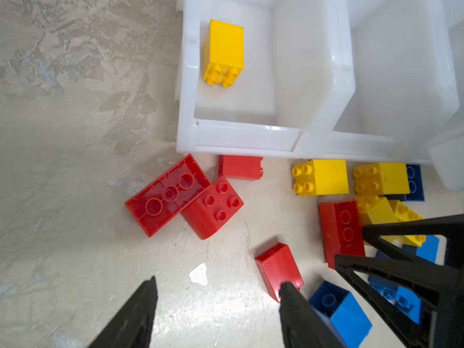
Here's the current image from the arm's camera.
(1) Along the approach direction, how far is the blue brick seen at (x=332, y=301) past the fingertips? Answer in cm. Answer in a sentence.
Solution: In the pointing direction, the distance still to close between the jaws and the blue brick seen at (x=332, y=301) is 7.0 cm.
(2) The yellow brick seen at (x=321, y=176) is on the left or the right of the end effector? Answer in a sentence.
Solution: Relative to the end effector, the yellow brick seen at (x=321, y=176) falls on the right.
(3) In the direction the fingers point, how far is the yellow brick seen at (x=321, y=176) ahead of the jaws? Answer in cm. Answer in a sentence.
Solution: The approach-axis offset between the TCP and the yellow brick seen at (x=321, y=176) is 11.7 cm.
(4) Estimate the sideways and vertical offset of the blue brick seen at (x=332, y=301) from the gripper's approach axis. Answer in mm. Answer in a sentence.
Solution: Aligning the claw with the blue brick seen at (x=332, y=301) in the tool frame takes 108 mm to the right and 108 mm down.
